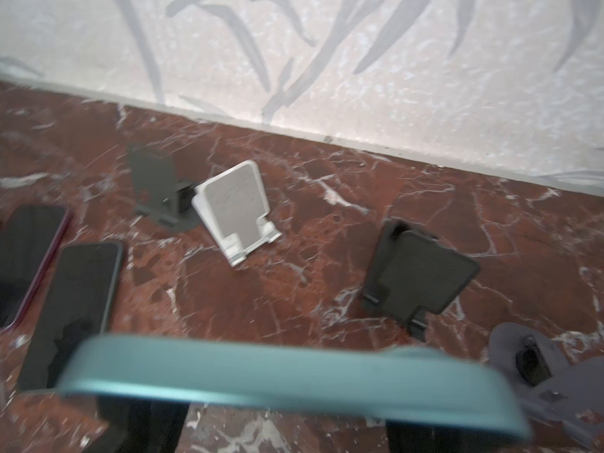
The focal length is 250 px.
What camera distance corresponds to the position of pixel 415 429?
2.54 inches

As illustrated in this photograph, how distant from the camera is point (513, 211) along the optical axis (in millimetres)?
399

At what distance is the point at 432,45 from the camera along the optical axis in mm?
343

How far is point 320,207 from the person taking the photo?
1.199ft

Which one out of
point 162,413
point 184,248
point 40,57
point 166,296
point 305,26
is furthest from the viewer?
point 40,57

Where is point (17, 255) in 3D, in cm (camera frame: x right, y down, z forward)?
(-34.1, 3.2, 27.3)

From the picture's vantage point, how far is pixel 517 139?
0.425m

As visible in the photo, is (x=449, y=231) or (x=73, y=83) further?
(x=73, y=83)

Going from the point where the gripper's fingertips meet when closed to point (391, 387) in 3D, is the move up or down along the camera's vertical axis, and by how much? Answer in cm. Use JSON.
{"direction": "up", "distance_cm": 2.9}

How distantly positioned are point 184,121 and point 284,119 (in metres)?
0.173

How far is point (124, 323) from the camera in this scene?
0.262 m

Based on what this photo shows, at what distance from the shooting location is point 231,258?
29.6 centimetres

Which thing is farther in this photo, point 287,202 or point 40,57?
point 40,57

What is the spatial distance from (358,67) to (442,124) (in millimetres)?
159

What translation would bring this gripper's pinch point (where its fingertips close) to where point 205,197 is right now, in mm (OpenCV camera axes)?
(-87, -78, 154)

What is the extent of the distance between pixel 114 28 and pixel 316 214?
16.30 inches

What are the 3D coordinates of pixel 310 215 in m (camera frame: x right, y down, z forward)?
(0.010, -0.014, 0.357)

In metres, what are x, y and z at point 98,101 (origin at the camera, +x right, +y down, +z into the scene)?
(-0.367, -0.211, 0.425)

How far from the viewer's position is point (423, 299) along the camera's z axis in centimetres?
26.2

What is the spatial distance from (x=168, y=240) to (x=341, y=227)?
0.229m

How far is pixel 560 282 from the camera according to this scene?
350 mm

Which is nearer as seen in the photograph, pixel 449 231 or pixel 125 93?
pixel 449 231

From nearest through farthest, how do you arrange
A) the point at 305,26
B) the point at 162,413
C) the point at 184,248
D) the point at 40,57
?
the point at 162,413, the point at 184,248, the point at 305,26, the point at 40,57

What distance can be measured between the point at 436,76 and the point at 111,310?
0.496 m

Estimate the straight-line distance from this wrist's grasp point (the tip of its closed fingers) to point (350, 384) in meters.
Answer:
0.064

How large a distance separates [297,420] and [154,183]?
0.894ft

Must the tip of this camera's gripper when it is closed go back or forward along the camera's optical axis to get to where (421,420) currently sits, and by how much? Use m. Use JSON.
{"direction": "back", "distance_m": 0.053}
